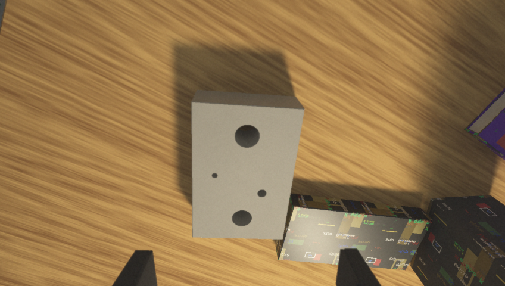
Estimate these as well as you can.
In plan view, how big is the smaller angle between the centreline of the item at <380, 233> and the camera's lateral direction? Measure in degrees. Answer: 10
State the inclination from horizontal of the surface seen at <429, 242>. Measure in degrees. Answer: 90
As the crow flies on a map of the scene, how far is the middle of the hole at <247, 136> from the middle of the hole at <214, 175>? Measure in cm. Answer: 3.9
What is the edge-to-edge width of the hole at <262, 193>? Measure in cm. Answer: 0.7
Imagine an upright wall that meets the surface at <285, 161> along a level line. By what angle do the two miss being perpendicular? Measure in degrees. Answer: 0
